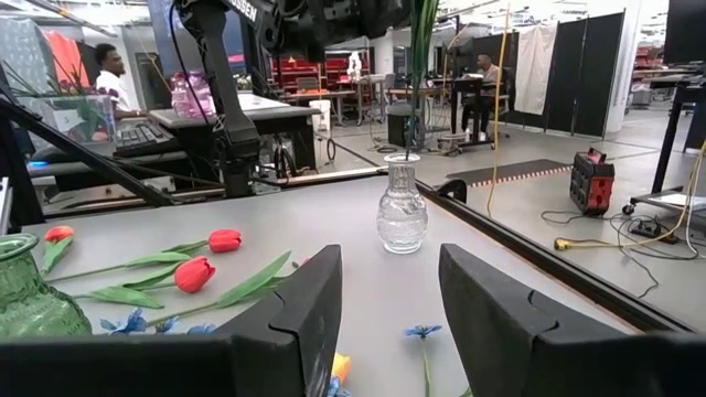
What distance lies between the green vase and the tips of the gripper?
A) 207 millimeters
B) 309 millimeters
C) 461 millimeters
B
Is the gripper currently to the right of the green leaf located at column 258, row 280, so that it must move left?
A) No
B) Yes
B
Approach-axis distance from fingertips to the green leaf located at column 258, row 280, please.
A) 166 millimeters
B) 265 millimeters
B
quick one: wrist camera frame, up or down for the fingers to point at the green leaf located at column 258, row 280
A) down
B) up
A
